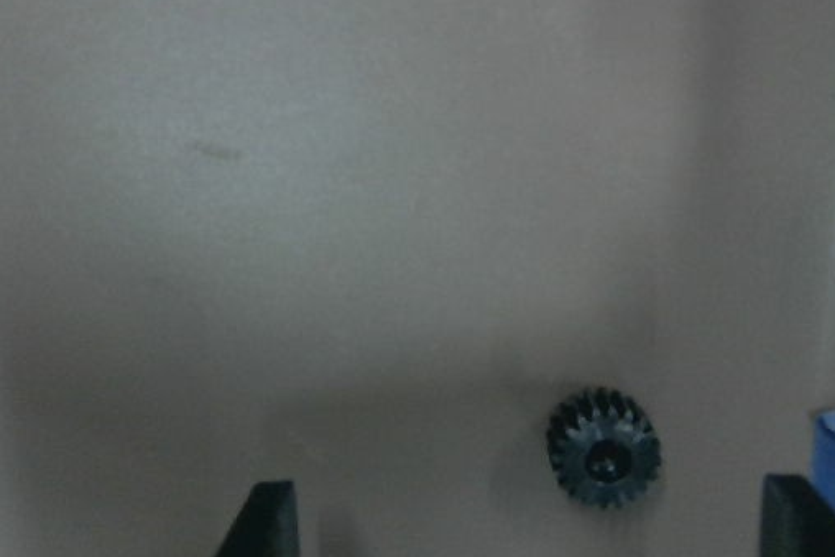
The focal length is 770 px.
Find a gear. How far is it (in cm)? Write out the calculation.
Pixel: (604, 447)
Opposite edges: (575, 395), (629, 502)
Size in the image = sqrt((629 - 575)^2 + (502 - 395)^2) = 120 px
Real size: about 2.6 cm
Distance = focal length * real size / size in the image = 770 * 2.6 / 120 = 16.7 cm
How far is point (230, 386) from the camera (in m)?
0.167
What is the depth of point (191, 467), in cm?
17.1
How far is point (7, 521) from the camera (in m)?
0.173
